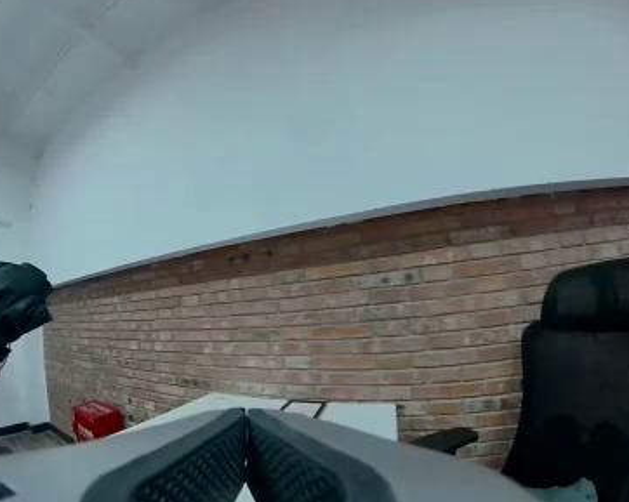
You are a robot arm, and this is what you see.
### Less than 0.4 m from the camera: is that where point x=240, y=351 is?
No.

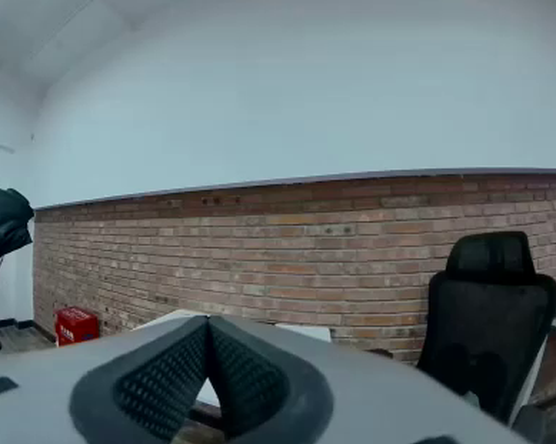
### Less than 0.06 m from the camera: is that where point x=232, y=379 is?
No.

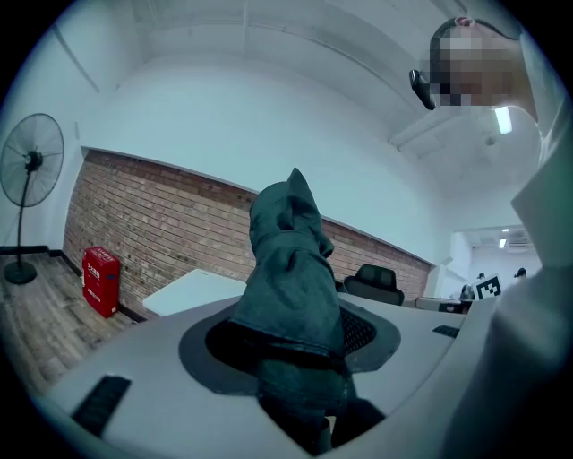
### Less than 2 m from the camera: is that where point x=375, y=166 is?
Yes.

